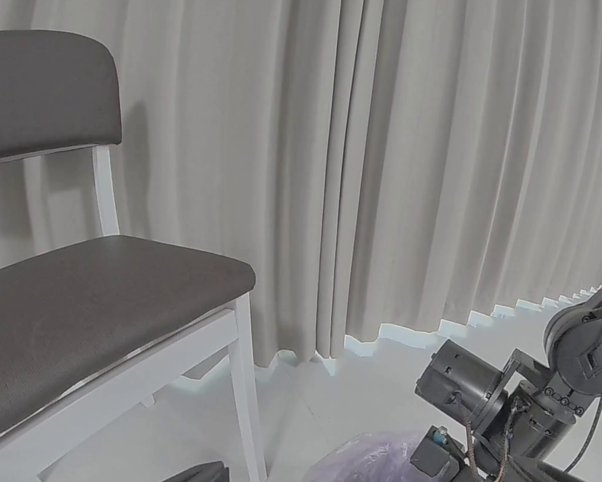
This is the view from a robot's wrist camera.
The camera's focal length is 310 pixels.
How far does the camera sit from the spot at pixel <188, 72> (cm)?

60.1 cm

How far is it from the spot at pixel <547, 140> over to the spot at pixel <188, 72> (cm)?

129.9 cm

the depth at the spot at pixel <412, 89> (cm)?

76.9 cm

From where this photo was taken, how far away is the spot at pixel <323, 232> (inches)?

30.2 in

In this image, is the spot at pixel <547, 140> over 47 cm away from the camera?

yes

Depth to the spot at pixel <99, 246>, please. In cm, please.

46.3 cm

